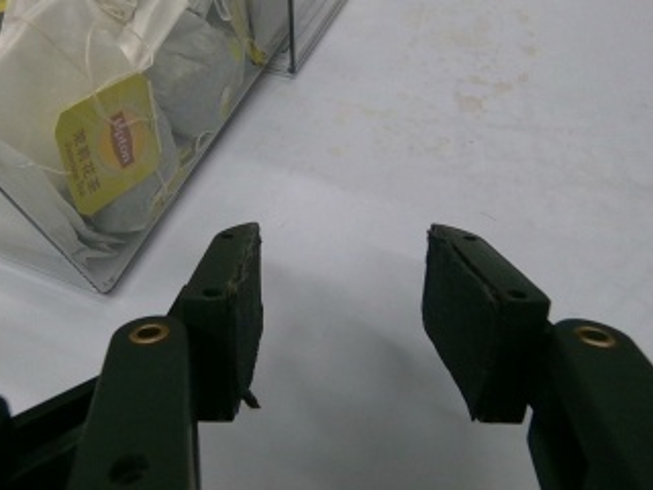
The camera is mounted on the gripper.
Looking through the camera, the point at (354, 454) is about 10.5 cm away.
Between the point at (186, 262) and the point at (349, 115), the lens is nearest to the point at (186, 262).
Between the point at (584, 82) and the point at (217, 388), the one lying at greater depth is the point at (584, 82).
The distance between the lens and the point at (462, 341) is 8.3 cm.
